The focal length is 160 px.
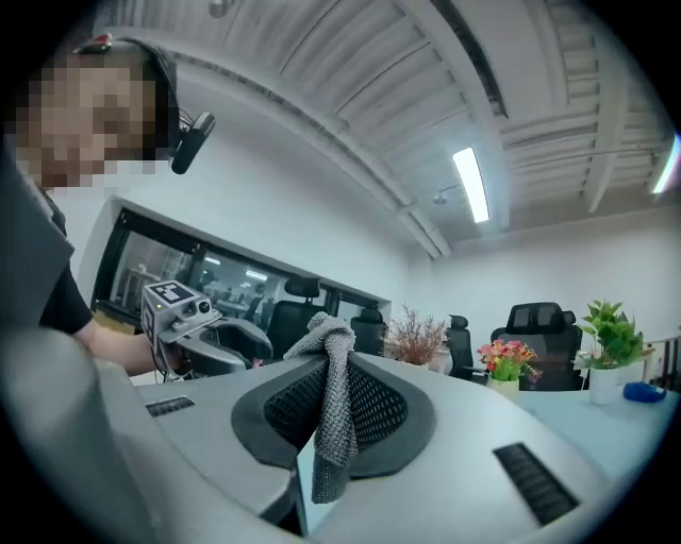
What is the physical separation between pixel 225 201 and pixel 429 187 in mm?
2859

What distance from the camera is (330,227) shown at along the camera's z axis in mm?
2161

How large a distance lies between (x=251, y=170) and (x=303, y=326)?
1.79 metres

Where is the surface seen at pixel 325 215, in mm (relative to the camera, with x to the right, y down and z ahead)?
(-172, -798, 2115)

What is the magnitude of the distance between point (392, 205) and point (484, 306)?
231.2cm

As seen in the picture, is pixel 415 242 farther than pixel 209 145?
Yes

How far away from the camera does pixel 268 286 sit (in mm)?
1819

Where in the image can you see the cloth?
(332, 415)

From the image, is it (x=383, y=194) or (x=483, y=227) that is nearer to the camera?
(x=383, y=194)

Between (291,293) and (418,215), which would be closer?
(291,293)

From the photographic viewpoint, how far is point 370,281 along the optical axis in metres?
2.58

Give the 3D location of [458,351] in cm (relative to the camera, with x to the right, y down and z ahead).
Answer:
(138.8, 89.6, 150.2)

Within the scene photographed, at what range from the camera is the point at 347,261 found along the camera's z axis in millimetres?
2305

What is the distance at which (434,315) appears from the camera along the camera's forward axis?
278.0cm

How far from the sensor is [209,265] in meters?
1.43

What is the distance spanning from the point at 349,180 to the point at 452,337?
8.821 ft

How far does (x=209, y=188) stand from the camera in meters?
1.27

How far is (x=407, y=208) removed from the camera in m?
2.03
